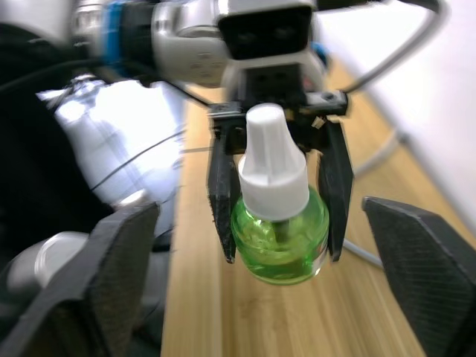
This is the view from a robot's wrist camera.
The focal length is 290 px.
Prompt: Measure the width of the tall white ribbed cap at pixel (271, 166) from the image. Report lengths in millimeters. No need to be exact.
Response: ~24 mm

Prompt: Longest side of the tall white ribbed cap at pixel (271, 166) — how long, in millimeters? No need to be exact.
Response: ~43 mm

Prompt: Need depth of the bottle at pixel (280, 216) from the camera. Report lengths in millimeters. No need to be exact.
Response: ~109 mm

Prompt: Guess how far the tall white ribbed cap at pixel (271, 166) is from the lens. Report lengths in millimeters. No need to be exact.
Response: ~99 mm

